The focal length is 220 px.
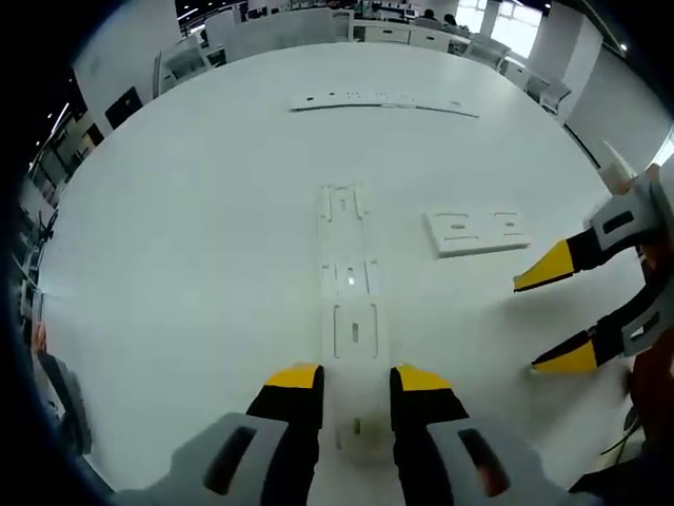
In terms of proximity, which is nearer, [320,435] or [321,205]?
[320,435]

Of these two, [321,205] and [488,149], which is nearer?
[321,205]

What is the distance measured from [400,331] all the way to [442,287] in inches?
1.73

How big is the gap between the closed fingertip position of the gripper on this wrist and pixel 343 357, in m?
0.010

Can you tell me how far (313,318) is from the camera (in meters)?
0.138

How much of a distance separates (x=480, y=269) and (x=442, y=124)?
20.5cm

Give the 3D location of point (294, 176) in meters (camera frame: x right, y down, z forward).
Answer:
(-0.052, -0.076, 0.189)

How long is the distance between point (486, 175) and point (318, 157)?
17.9 centimetres

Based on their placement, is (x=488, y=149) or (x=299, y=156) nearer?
(x=299, y=156)

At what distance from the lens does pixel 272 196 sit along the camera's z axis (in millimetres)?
179

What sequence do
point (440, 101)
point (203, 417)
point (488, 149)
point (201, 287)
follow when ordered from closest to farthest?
point (203, 417) → point (201, 287) → point (488, 149) → point (440, 101)

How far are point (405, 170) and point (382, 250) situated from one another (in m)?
0.090

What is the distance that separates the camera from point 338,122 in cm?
22.9

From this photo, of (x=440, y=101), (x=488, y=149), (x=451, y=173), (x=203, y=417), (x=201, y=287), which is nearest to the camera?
(x=203, y=417)

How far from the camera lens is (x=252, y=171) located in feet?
0.636

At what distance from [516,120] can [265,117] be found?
1.495ft

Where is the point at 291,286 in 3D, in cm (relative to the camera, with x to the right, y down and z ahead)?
(-4.1, 1.8, 14.7)

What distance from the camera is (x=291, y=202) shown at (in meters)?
0.176

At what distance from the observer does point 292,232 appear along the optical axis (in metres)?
0.164

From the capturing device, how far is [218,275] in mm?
149

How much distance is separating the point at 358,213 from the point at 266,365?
0.129 m

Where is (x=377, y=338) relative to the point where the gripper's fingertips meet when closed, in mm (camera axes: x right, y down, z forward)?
(19, -2, 7)

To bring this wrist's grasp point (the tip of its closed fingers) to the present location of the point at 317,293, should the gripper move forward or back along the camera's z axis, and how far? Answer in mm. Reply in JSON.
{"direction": "forward", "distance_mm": 21}

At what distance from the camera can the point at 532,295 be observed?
0.470 feet

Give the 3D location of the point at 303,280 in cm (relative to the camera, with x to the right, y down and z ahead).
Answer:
(-3.2, 1.4, 14.9)

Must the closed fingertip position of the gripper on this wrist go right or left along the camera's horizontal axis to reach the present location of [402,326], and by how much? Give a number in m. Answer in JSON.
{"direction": "right", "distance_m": 0.035}

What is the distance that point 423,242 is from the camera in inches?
6.37
